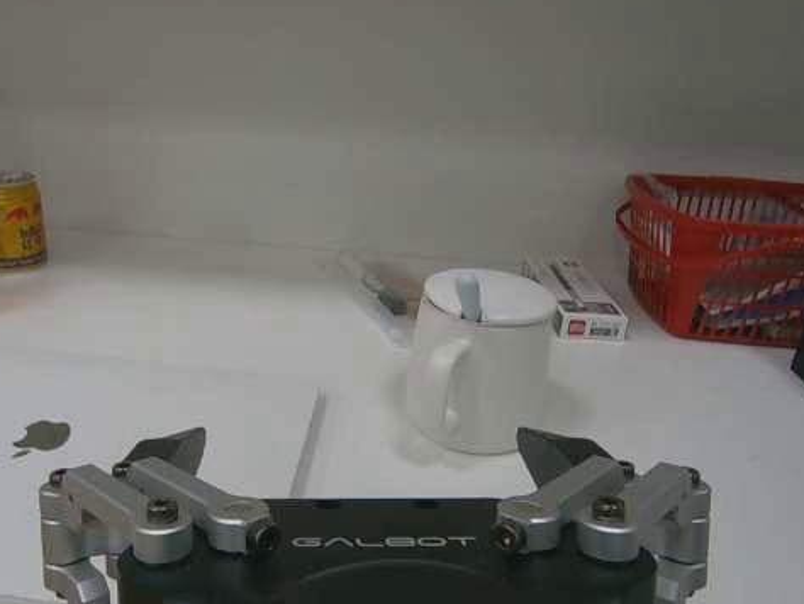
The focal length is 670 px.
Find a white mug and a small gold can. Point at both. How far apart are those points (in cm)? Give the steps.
White mug: pixel (479, 363), depth ~ 40.3 cm
Small gold can: pixel (7, 202), depth ~ 64.3 cm
Gap across the image ~ 42.2 cm
Depth gap = 64.3 - 40.3 = 24.0 cm
Straight-line distance = sqrt(gap across the image**2 + depth gap**2) = sqrt(42.2**2 + 24.0**2) = 48.5 cm
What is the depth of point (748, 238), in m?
0.537
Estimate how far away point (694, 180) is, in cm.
69.0
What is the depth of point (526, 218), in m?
0.739
